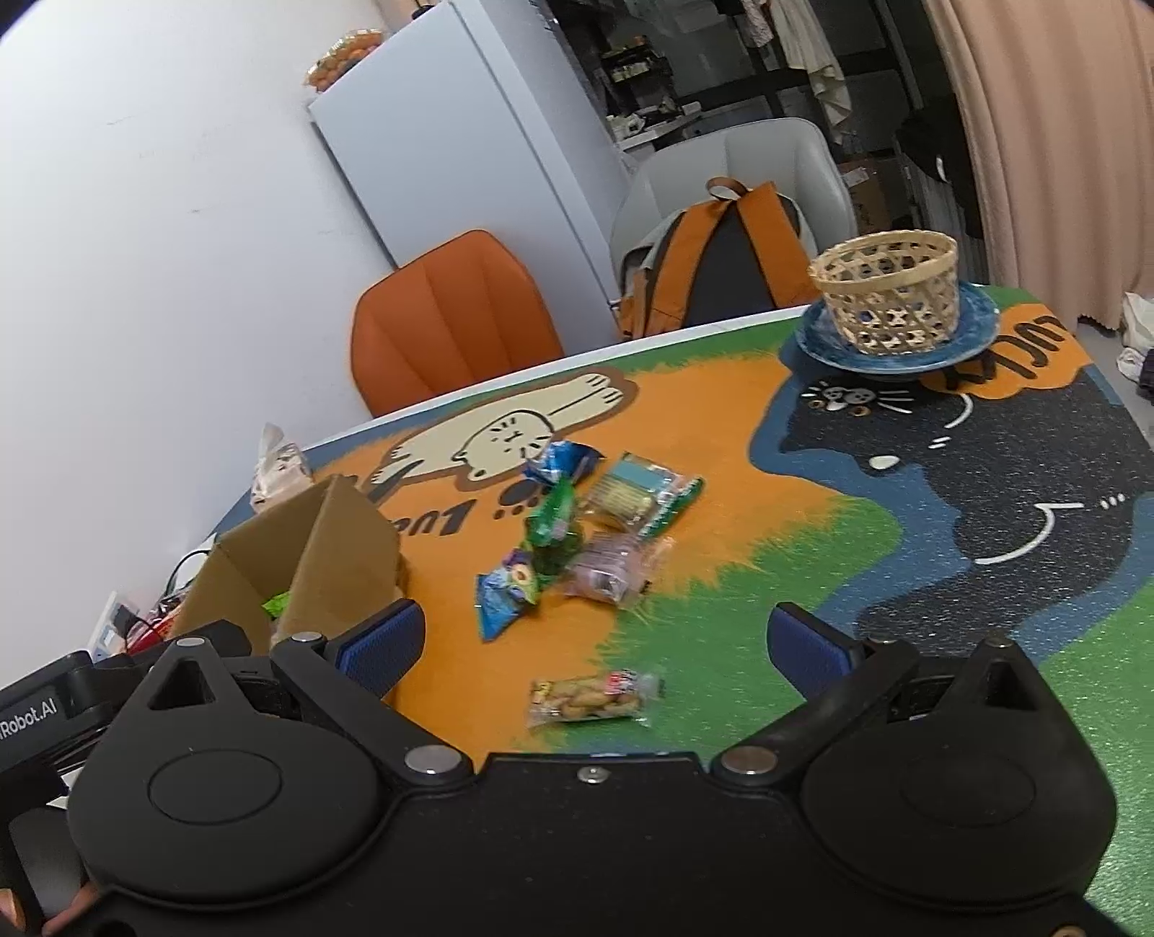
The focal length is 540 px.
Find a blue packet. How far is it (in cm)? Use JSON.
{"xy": [578, 457], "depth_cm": 38.8}
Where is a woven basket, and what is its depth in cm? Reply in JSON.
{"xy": [891, 284], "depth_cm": 27.8}
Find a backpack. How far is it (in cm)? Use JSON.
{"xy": [727, 258], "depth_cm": 73.4}
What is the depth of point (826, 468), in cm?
30.5
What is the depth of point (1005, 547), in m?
0.204
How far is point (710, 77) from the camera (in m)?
2.416
